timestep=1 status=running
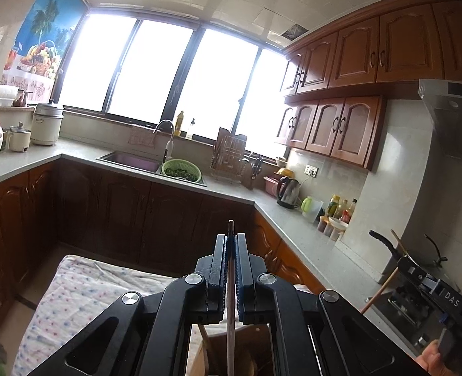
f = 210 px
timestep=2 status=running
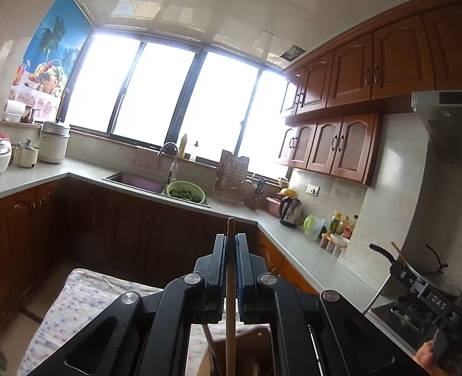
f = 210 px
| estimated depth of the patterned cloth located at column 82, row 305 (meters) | 0.33 |
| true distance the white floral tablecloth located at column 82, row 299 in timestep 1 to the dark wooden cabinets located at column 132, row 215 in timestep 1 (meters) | 1.01 |
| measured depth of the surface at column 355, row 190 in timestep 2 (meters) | 1.29 |
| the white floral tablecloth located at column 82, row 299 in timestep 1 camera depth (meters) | 0.32 |
